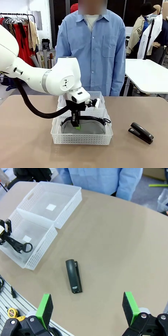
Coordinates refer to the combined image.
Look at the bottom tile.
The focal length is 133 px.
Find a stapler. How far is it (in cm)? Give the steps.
Pixel: (73, 276)
Edges: (71, 259), (76, 293)
Apparent span = sqrt((76 - 71)^2 + (293 - 259)^2) = 34 px
Actual span: about 11.5 cm
Distance = focal length * actual span / apparent span = 133 * 11.5 / 34 = 45.0 cm
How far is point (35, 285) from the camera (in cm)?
50.5
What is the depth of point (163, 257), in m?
0.44
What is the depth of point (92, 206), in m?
0.58
